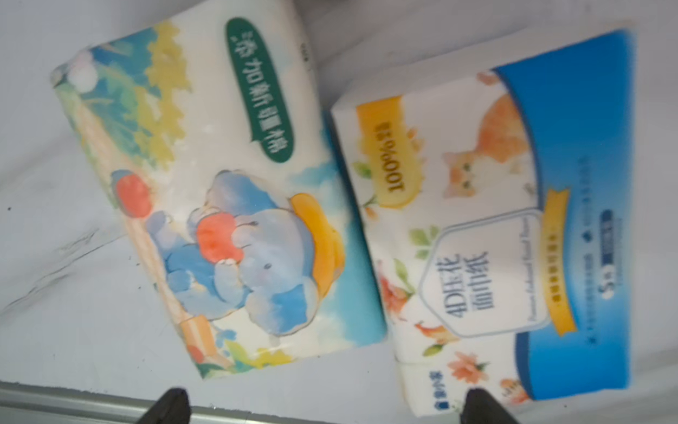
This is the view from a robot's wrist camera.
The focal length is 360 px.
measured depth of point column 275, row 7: 12.2 centimeters
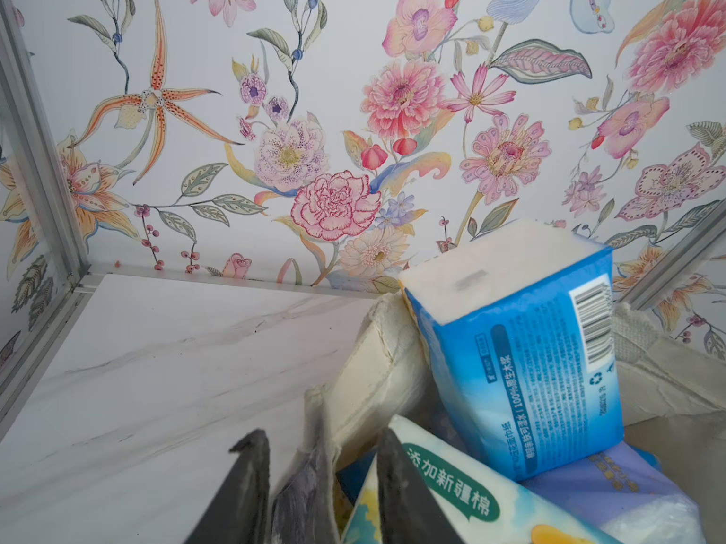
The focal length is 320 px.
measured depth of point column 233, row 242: 56.0 centimeters
